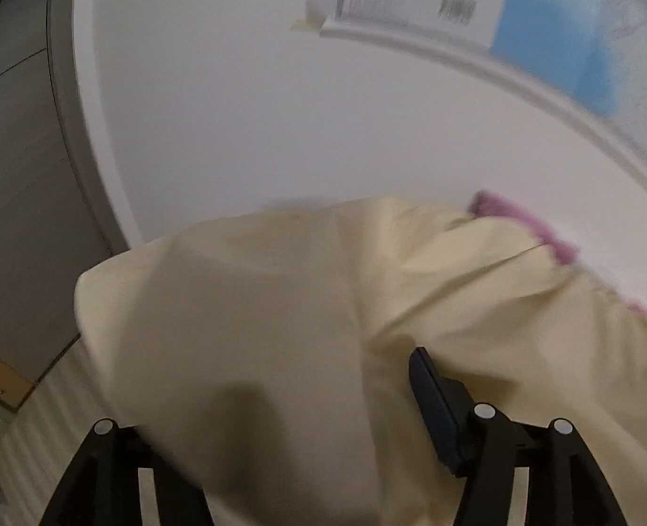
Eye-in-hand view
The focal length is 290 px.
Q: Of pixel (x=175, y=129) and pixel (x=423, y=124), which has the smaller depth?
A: pixel (x=423, y=124)
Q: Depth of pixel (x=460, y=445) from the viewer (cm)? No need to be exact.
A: 6
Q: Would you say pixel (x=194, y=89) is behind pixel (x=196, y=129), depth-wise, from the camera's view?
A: nope
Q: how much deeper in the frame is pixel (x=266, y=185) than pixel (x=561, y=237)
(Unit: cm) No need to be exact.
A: 18
